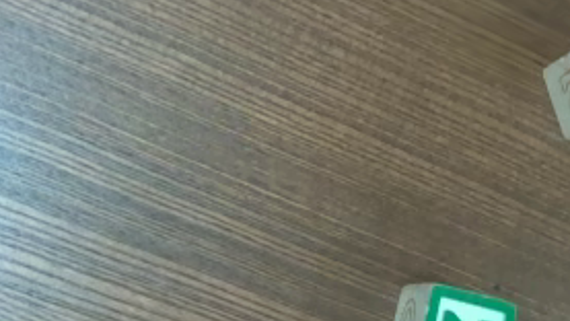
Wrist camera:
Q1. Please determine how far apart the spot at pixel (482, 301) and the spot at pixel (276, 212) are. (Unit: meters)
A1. About 0.076 m.

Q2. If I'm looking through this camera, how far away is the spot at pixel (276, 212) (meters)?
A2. Close to 0.237 m.

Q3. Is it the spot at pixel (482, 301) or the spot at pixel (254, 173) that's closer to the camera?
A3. The spot at pixel (482, 301) is the nearer one.

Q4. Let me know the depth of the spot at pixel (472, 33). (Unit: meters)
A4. It's 0.264 m away.

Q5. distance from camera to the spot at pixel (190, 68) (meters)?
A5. 0.245 m or so.

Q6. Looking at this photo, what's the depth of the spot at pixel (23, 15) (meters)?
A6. Close to 0.241 m.

